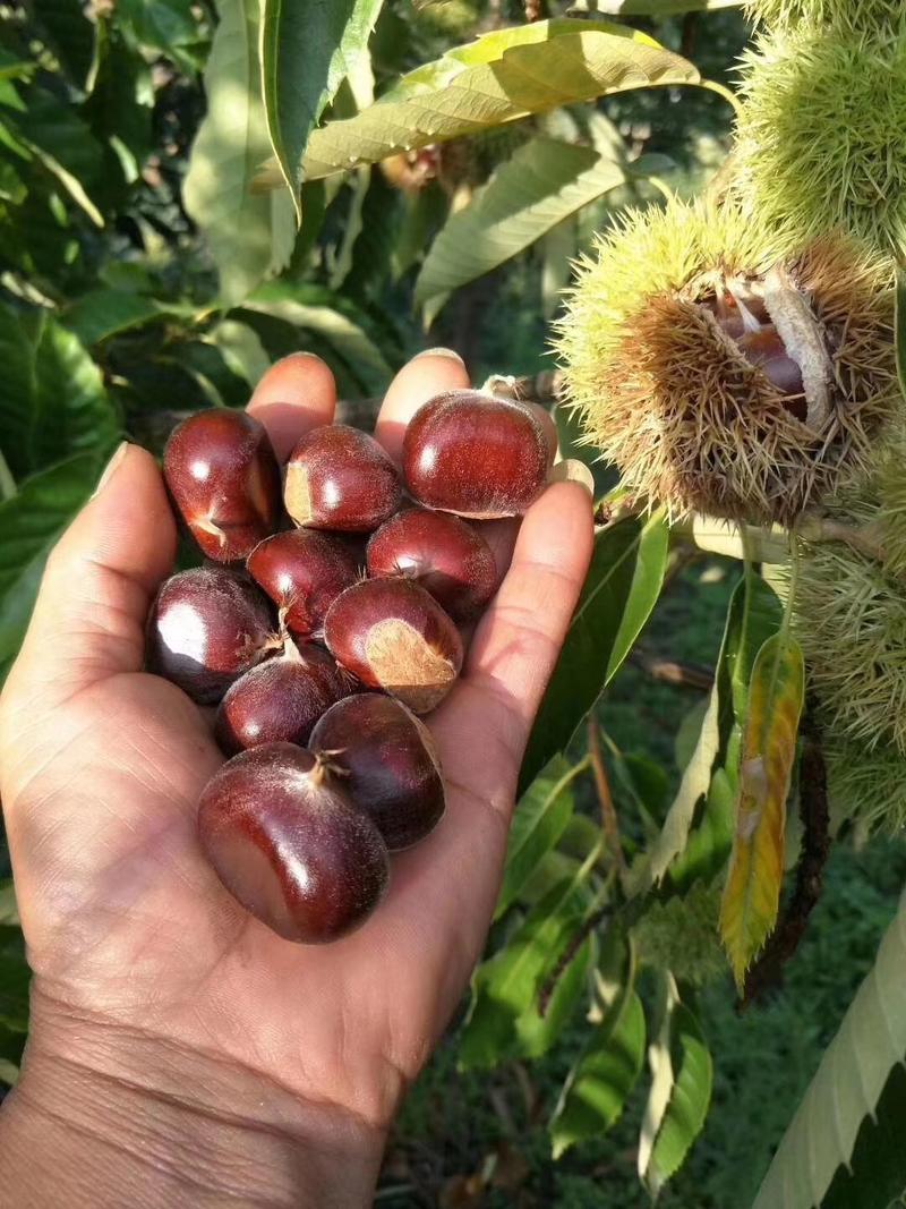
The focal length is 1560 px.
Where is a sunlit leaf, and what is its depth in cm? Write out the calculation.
Location: (492, 91)
Opposite edges: (259, 178), (651, 40)
Size in pixels = sqrt((651 - 259)**2 + (178 - 40)**2) = 416 px
Actual size ~ 11.4 cm
Depth = focal length * actual size / size in pixels = 1560 * 11.4 / 416 = 42.8 cm
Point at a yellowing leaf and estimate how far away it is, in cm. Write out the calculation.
Location: (761, 801)
Opposite edges: (740, 988), (783, 632)
Size in pixels = sqrt((783 - 740)**2 + (988 - 632)**2) = 359 px
Actual size ~ 8.8 cm
Depth = focal length * actual size / size in pixels = 1560 * 8.8 / 359 = 38.2 cm
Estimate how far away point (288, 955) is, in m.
0.412
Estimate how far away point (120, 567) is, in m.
0.464
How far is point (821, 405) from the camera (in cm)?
41.3
